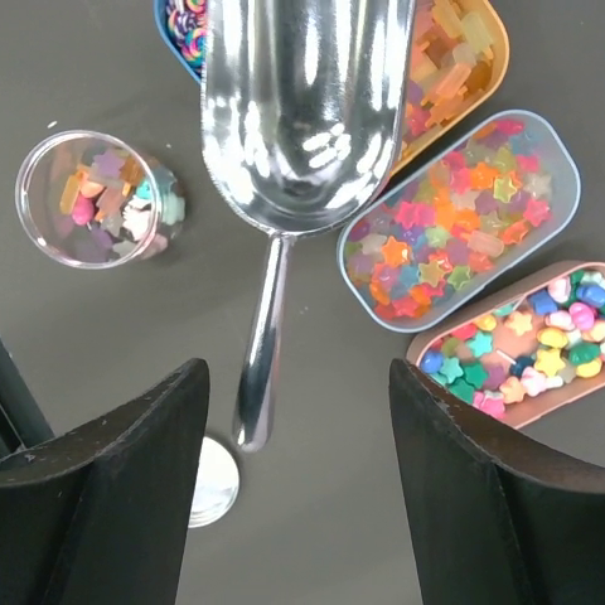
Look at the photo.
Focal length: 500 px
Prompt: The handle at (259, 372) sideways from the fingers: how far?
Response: 0.012 m left to line up with the handle at (259, 372).

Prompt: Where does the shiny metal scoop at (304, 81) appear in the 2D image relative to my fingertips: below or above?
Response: The shiny metal scoop at (304, 81) appears above the fingertips in the 2D image.

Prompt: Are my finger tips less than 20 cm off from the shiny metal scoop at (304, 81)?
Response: Yes

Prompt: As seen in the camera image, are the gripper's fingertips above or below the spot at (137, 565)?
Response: In the camera image, the gripper's fingertips are above the spot at (137, 565).

